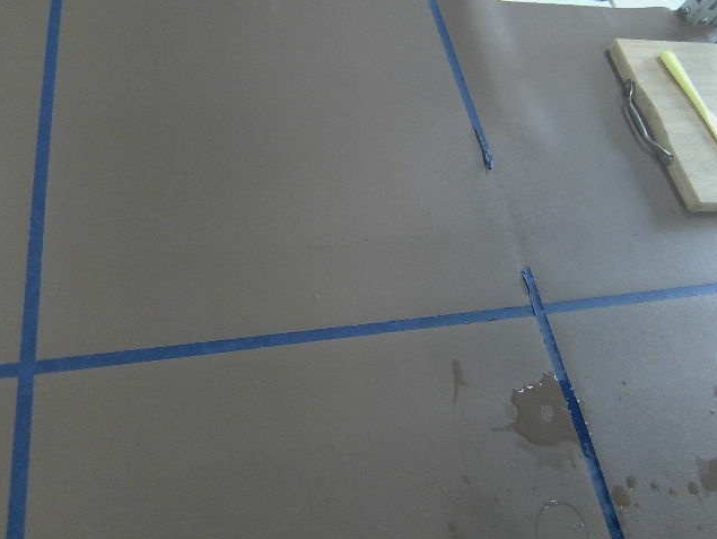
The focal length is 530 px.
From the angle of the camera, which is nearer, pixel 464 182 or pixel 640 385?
pixel 640 385

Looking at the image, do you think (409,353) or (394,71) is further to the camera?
(394,71)

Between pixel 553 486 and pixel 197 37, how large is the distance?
1.692 ft

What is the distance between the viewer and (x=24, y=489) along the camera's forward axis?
32.8cm

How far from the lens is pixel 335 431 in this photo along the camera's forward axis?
382 millimetres

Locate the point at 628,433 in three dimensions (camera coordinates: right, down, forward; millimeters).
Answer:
(220, 134, 427)

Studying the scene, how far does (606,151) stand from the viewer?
566mm

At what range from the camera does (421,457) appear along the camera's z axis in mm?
386

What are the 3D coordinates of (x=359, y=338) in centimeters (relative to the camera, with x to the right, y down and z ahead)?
(0.1, 5.5, 41.7)

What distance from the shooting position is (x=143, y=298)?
0.397 m

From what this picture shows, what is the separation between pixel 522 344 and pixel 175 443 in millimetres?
282

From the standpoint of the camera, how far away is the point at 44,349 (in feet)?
1.204

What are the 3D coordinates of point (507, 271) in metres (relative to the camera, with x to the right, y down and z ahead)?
(0.134, 0.002, 0.473)

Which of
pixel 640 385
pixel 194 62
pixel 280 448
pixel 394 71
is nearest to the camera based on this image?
pixel 280 448

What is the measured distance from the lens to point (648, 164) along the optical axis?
0.570m

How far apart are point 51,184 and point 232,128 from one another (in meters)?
0.157

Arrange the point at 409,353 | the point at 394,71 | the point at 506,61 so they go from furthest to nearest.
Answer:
the point at 506,61
the point at 394,71
the point at 409,353

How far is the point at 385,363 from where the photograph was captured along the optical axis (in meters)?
0.412

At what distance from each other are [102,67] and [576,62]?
0.516m

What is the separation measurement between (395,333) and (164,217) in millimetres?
211

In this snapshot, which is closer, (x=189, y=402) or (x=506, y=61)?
(x=189, y=402)

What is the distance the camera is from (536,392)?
426mm

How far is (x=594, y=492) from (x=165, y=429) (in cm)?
32.1
